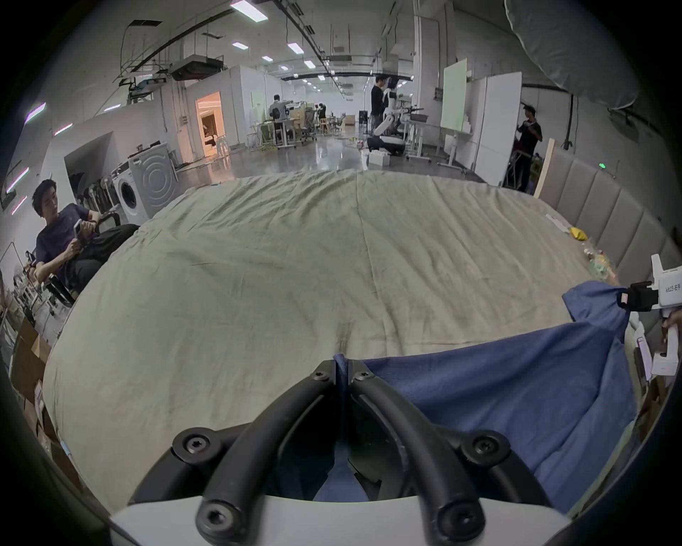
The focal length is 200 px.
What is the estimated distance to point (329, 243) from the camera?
381 millimetres

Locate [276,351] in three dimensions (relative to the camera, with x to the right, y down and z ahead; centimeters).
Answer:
(-7.7, 9.3, 22.5)

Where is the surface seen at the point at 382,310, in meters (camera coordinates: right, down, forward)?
(0.056, 0.049, 0.268)

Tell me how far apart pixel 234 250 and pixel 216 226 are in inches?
6.07

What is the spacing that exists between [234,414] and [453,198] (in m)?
0.75

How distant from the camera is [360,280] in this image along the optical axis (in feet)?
1.01

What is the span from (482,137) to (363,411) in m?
3.74

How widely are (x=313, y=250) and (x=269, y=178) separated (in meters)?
0.56

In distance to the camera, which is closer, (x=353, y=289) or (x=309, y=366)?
(x=309, y=366)

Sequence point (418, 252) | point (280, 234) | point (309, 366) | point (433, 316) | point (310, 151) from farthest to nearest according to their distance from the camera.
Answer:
point (310, 151)
point (280, 234)
point (418, 252)
point (433, 316)
point (309, 366)

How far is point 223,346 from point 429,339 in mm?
265

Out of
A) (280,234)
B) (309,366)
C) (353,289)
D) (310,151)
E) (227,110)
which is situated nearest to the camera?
(309,366)

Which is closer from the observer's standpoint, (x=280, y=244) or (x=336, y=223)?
(x=280, y=244)

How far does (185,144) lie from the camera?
14.230 ft

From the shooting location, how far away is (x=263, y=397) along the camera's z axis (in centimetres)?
18.3

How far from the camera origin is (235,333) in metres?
0.24

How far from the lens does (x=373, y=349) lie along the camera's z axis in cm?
22.7

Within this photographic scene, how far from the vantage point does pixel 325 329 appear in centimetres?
24.8

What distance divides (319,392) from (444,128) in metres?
4.32

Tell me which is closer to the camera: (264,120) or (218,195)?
(218,195)

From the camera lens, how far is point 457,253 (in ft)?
1.18

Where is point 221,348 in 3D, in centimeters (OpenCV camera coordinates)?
(-15.6, 9.6, 22.2)

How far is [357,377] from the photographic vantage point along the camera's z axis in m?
0.09
